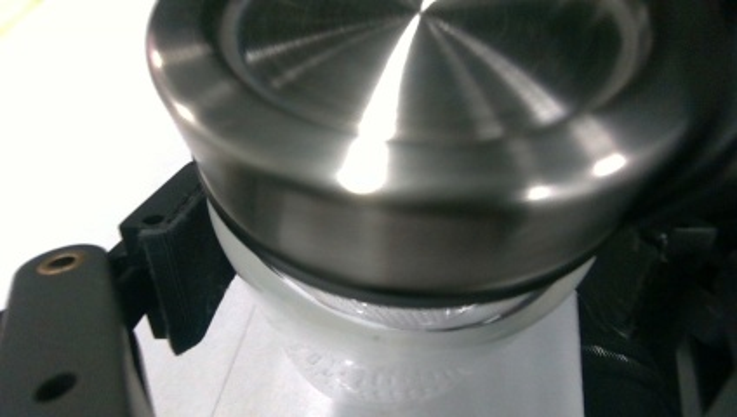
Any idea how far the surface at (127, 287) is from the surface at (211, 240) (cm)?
1.9 centimetres
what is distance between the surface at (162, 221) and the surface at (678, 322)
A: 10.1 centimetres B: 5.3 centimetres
A
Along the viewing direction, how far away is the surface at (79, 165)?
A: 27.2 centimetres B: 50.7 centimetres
A
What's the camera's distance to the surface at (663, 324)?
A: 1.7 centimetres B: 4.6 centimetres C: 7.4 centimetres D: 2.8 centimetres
C
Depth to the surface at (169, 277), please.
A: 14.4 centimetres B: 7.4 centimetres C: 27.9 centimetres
B
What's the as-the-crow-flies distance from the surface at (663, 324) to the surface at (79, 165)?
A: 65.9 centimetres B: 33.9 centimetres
B
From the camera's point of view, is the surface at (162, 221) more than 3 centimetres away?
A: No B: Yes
B
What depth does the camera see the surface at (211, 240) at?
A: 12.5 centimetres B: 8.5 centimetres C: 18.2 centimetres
B
